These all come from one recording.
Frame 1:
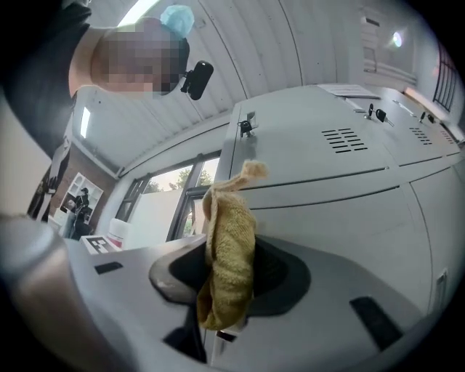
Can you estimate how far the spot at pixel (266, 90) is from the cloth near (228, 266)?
Somewhere around 163.9 centimeters.
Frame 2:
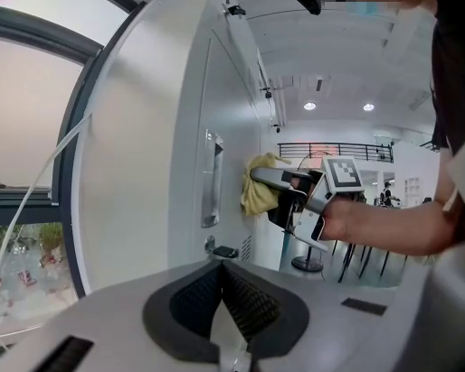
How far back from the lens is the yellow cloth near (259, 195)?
Somewhere near 24.6 centimeters.
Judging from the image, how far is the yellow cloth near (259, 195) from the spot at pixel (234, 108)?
That's roughly 15.8 centimeters.
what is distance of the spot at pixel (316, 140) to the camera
507.9 centimeters or so.
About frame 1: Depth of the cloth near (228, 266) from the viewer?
I'd say 6.9 centimeters.
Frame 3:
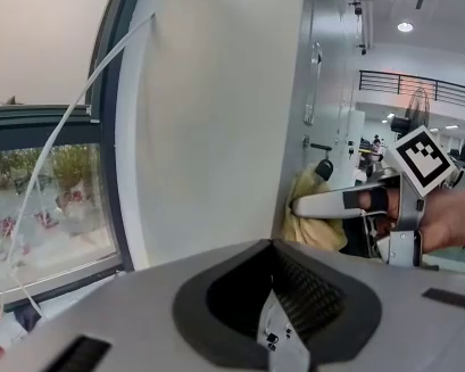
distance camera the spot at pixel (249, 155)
It's 19.4 centimeters away.
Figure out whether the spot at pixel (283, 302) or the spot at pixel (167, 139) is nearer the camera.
The spot at pixel (283, 302) is the nearer one.
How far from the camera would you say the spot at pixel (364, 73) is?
That's 364.3 centimeters.
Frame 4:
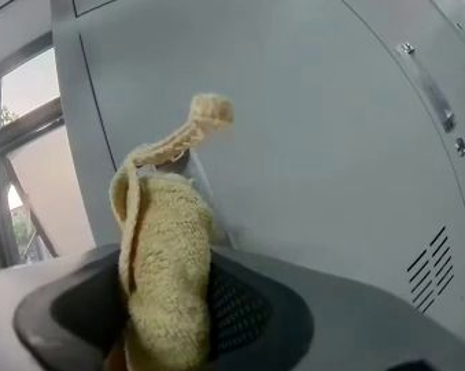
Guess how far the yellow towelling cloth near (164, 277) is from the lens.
It's about 7.6 centimeters away.
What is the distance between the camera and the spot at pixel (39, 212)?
It's about 82.8 centimeters away.
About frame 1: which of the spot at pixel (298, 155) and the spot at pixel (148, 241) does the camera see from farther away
the spot at pixel (148, 241)
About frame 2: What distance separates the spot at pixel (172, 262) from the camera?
Somewhere near 9.7 centimeters.
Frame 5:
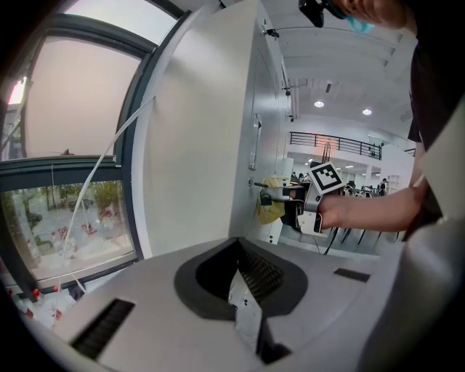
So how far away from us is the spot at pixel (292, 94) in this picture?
Maybe 350.9 centimeters.
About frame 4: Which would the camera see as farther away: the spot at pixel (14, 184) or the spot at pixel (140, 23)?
The spot at pixel (14, 184), by depth.
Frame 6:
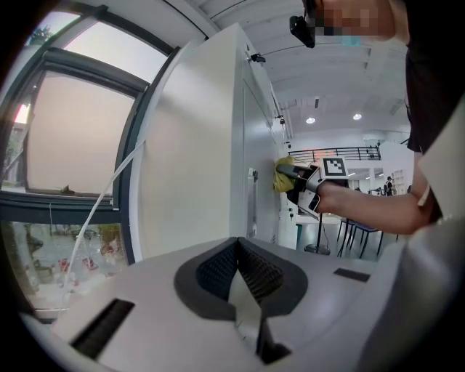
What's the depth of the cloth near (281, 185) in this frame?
I'd say 30.9 centimeters.
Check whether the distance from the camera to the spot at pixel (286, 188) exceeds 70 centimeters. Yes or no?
No.
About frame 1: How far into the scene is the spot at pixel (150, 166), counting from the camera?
Approximately 230.2 centimeters.
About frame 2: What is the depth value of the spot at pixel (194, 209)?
12.5 centimeters or so.
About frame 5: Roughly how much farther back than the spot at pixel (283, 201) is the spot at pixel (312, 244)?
Approximately 109.1 centimeters.
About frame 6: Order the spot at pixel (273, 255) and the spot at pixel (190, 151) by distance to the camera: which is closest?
The spot at pixel (273, 255) is closer to the camera.
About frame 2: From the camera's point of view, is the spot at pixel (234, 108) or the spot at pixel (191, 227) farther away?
The spot at pixel (234, 108) is further away.
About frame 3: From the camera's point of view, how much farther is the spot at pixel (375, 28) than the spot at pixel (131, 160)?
The spot at pixel (375, 28) sits 205.4 centimeters further back.
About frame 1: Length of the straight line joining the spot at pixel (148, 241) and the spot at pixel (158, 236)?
It comes to 23.3 centimeters.
